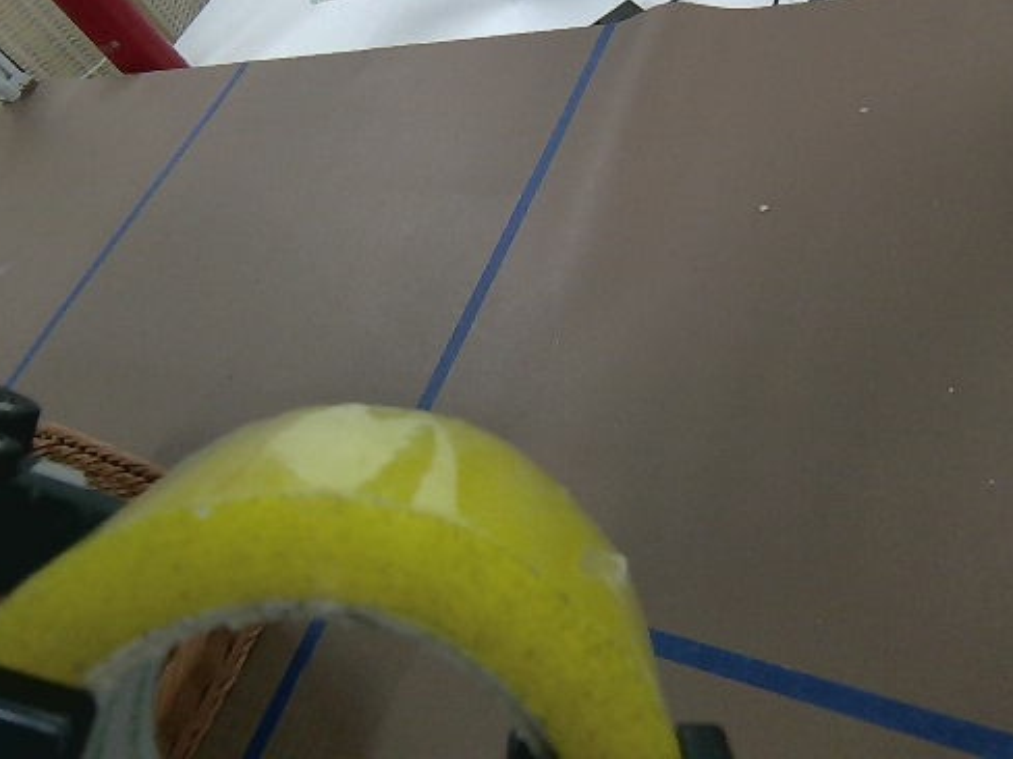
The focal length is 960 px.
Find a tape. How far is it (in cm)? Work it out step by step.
Location: (409, 519)
Endpoints: (28, 580), (630, 583)
Size in pixels = sqrt((630 - 28)^2 + (583 - 580)^2) = 602 px
True size ≈ 8.3 cm
Distance = focal length * true size / size in pixels = 960 * 8.3 / 602 = 13.2 cm
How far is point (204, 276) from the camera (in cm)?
72.2
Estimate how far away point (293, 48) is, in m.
1.130
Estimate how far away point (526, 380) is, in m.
0.518
